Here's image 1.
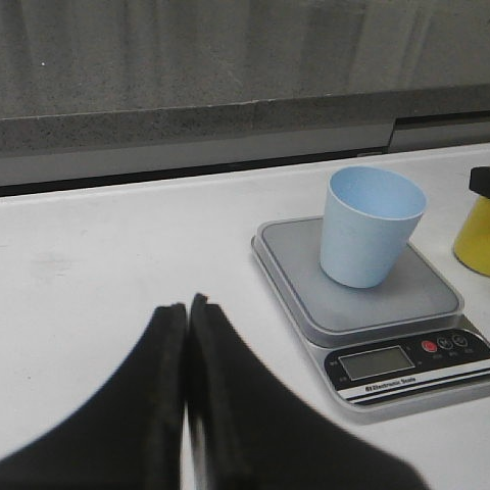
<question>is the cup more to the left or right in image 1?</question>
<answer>right</answer>
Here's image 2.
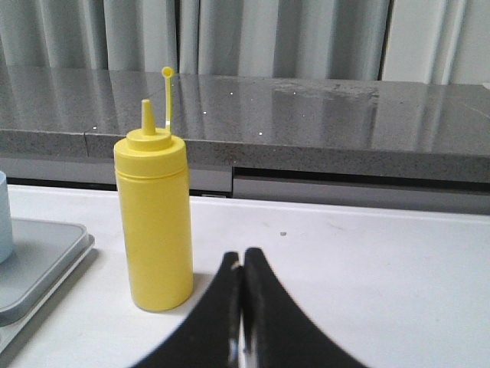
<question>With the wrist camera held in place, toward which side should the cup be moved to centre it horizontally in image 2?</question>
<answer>right</answer>
